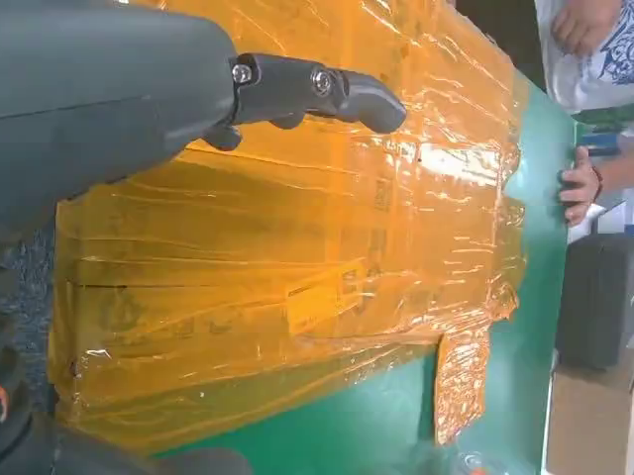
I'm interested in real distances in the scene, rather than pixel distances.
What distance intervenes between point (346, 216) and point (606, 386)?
72.3 centimetres

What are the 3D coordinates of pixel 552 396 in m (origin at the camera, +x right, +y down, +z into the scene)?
(0.450, 0.304, 0.810)

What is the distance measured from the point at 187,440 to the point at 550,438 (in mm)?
833

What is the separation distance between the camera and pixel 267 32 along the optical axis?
0.238 m

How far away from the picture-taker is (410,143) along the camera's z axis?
0.362 metres

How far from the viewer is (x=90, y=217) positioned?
0.579ft

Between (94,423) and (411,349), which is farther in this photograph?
(411,349)

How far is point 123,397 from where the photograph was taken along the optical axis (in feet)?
0.642

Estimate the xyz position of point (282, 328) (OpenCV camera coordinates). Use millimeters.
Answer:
(-22, 58, 271)

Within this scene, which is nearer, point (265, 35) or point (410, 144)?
point (265, 35)

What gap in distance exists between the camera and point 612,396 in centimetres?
74.6

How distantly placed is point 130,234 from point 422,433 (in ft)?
1.240

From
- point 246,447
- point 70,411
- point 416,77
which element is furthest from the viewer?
point 416,77

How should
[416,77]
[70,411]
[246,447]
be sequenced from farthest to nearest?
[416,77], [246,447], [70,411]

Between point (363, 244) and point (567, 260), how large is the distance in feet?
2.097

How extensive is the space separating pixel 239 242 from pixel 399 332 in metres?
0.203

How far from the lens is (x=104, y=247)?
183 mm

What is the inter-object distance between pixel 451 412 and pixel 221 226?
37.6 centimetres

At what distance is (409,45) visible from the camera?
34.8 cm

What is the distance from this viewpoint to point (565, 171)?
734mm

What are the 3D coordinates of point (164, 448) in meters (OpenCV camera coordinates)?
(-0.079, 0.109, 0.216)

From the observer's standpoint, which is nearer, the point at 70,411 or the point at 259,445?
the point at 70,411

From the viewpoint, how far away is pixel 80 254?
6.92 inches
